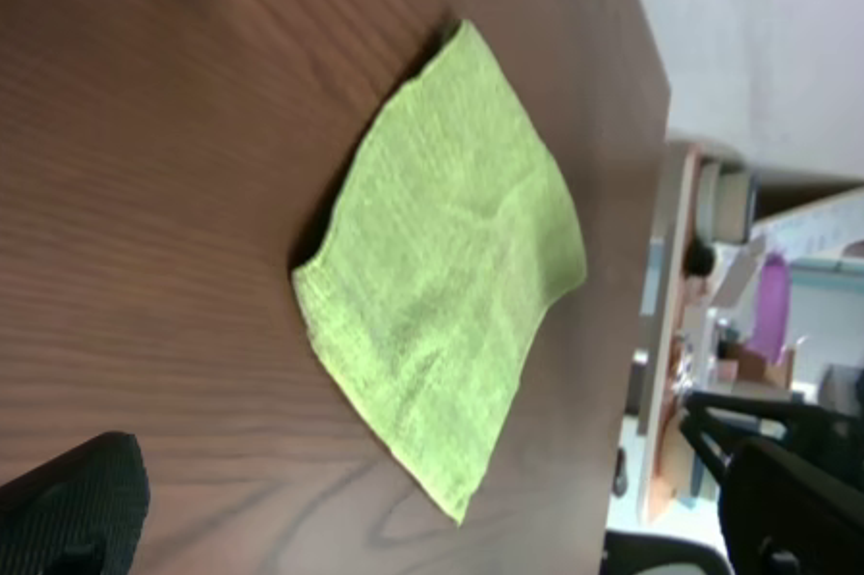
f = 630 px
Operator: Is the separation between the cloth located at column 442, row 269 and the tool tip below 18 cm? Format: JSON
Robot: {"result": false}
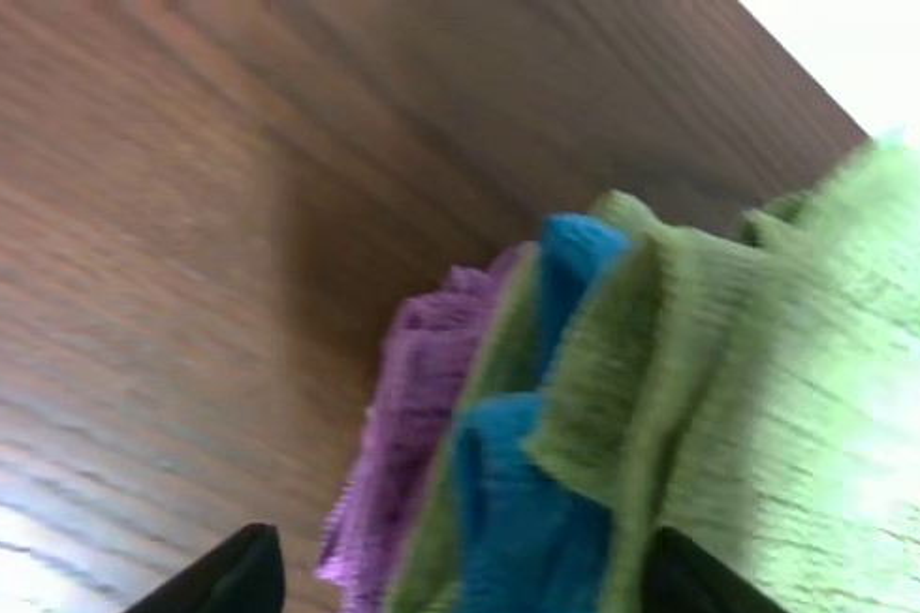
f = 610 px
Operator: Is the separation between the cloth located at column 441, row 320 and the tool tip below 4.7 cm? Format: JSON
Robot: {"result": false}
